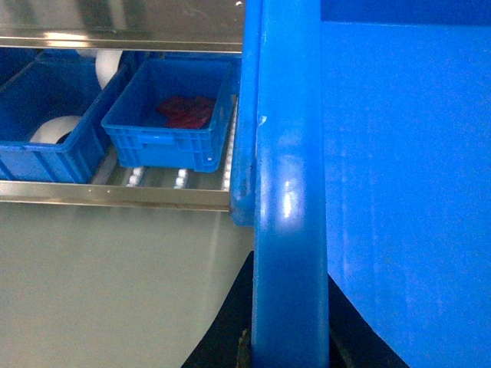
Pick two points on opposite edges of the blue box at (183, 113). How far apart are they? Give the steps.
Physical size ≈ 35.5 cm
Endpoints: (110, 109), (229, 117)
Apparent size = √((229 − 110)² + (117 − 109)²) = 119 px
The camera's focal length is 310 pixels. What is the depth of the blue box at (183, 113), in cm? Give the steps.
Depth = focal length × physical size / apparent size = 310 × 35.5 / 119 = 92.5 cm
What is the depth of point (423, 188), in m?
0.241
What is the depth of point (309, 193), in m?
0.071
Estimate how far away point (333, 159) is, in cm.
24.9
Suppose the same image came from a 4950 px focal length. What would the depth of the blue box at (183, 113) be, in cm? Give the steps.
Depth = focal length × physical size / apparent size = 4950 × 35.5 / 119 = 1476.7 cm
